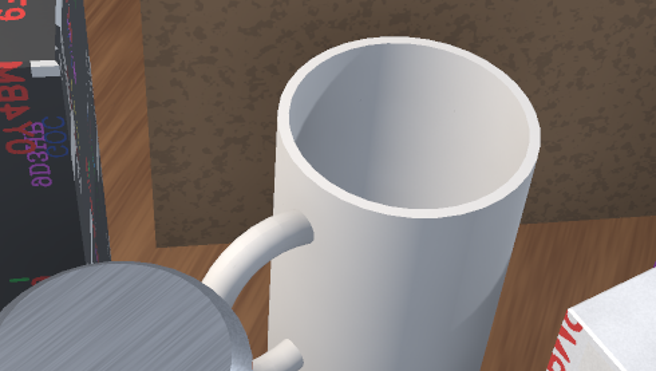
the mug near (378, 271) distance to camera	0.30 m
dist the point at (94, 233) to the mug near (378, 271)	0.07 m
the point at (608, 71)–the point at (233, 212) distance	0.14 m
the point at (351, 0) compared to the point at (93, 291), nearer	the point at (93, 291)
the point at (505, 129) distance from viewpoint	0.33 m
